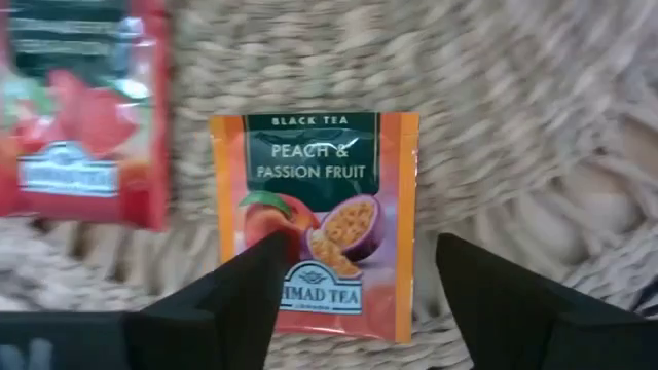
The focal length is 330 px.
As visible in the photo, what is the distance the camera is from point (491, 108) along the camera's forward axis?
0.344 feet

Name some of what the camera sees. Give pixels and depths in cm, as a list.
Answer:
- red sachet (83, 113): 11.0 cm
- woven mat (535, 134): 10.5 cm
- orange peach tea sachet (315, 222): 10.5 cm

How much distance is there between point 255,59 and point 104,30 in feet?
0.163

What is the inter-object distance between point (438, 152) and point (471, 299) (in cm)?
4.6

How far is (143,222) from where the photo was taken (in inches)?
4.51

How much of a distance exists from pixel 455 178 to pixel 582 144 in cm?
4.0

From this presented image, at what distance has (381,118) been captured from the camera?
0.326 ft

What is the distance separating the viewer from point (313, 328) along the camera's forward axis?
0.363 ft

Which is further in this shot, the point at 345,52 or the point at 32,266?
the point at 32,266

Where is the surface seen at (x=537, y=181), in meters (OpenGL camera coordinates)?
(0.067, 0.002, -0.108)

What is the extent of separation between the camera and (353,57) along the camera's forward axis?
0.345ft

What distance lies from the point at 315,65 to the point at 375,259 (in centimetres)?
6.5

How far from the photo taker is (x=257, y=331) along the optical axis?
7.9cm

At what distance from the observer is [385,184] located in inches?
4.01

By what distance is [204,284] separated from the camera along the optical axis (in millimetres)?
70

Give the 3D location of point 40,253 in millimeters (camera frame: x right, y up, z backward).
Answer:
(-108, -25, -123)
